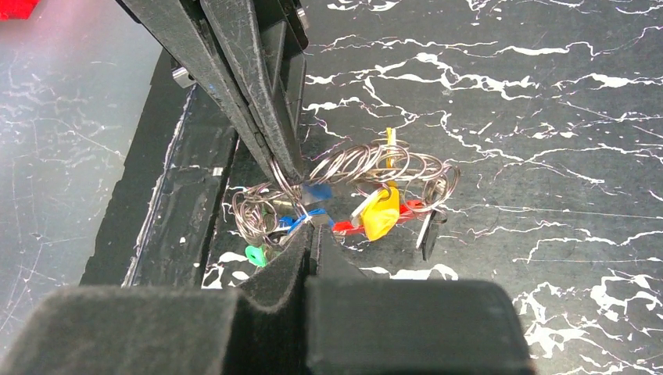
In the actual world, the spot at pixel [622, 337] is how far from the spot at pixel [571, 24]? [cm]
approximately 28.1 cm
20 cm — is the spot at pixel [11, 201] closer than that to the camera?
no
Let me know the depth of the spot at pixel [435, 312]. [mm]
approximately 32 mm
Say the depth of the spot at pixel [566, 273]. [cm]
approximately 25.0 cm
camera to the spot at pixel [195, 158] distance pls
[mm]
approximately 352 mm
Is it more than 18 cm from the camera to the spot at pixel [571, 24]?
yes
